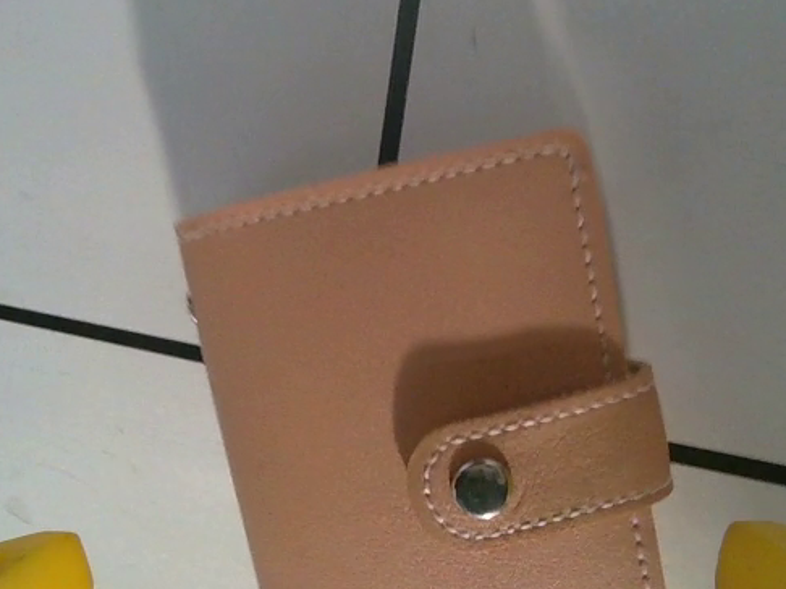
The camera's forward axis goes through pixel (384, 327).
If the gripper's fingertips are the origin and the axes are the camera's (x right, y down, z forward), what are the metal snap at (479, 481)'s coordinates in centimeters?
Answer: [1.3, -1.0, 0.8]
